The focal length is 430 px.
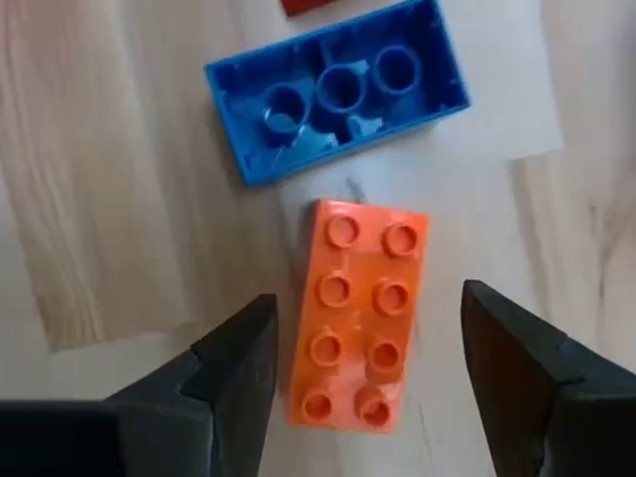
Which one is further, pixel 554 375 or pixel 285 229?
pixel 285 229

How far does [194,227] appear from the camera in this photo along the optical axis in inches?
5.18

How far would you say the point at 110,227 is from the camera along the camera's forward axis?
129 millimetres

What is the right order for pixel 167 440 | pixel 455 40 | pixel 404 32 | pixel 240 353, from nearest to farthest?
pixel 167 440, pixel 240 353, pixel 404 32, pixel 455 40

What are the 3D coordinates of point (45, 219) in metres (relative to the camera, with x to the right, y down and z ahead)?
(-0.081, -0.006, 0.126)

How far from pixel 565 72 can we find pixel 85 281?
0.168 metres

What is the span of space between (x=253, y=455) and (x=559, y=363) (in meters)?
0.055

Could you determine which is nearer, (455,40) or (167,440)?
(167,440)

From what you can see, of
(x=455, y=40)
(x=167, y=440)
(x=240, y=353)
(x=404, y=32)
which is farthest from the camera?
(x=455, y=40)

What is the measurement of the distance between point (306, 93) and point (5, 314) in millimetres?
110

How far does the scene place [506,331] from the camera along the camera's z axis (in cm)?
7.8

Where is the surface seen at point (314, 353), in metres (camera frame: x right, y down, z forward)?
(-0.001, 0.028, 0.104)

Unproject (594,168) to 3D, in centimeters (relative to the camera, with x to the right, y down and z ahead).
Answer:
(9.4, -2.4, 14.6)

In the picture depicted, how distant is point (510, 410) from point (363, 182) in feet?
0.262

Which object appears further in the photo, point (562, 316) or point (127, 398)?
point (562, 316)

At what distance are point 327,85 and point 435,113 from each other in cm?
3.0

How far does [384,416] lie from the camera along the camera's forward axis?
11.0 cm

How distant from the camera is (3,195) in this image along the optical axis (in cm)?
12.5

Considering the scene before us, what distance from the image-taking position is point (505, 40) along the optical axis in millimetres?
141

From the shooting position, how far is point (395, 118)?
118 millimetres

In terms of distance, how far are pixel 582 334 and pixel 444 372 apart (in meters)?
0.051

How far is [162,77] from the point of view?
0.129m

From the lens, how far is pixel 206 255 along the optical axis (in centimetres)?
13.2
